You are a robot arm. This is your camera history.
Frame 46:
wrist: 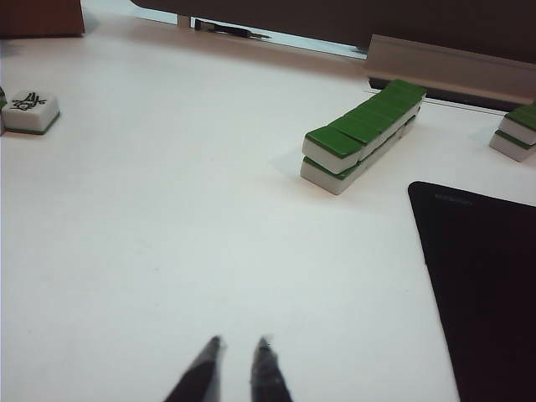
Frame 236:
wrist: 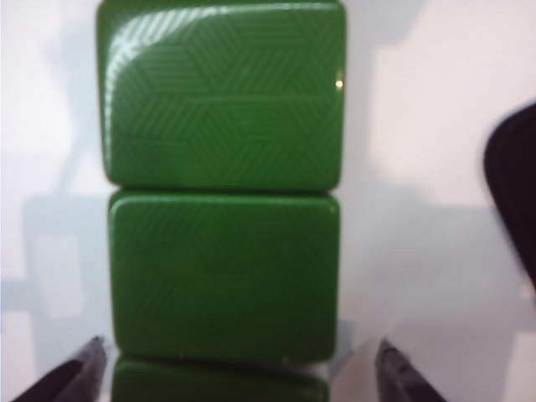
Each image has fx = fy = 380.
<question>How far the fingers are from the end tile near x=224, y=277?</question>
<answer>3.3 cm</answer>
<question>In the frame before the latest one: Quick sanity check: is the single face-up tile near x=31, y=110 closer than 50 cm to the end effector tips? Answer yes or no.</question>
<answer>Yes</answer>
